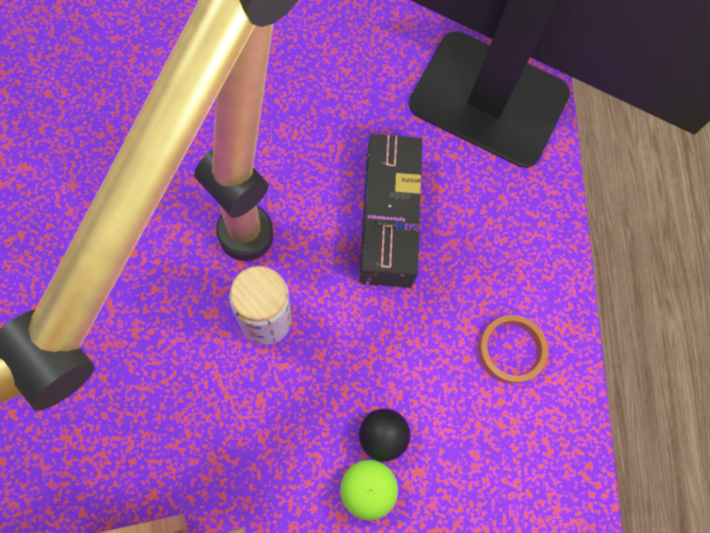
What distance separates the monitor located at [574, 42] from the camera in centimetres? It's 89.2 centimetres away.
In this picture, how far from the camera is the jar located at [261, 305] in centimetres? Maybe 82.0 centimetres.
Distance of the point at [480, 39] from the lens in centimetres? The point at [480, 39] sits about 112.4 centimetres away.
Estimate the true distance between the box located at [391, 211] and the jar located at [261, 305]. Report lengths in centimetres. They're about 23.9 centimetres apart.
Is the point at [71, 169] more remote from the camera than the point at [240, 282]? yes
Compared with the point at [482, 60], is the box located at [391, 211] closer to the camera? yes
